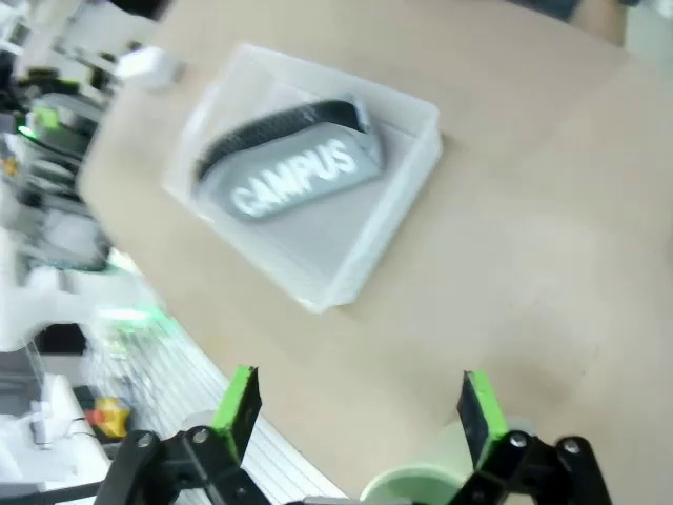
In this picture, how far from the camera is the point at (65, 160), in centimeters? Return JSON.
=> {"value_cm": 185.5}
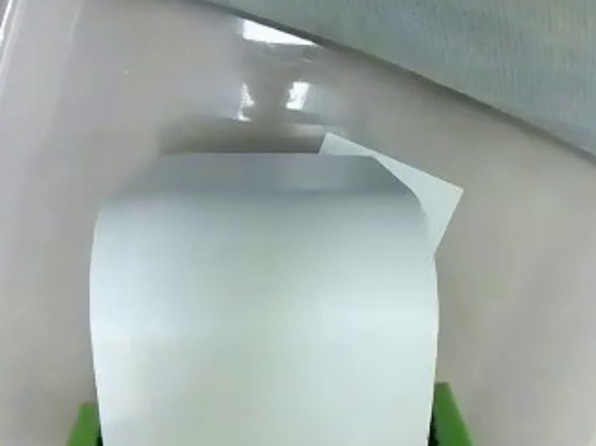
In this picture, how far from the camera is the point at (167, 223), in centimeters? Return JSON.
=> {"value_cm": 9.6}
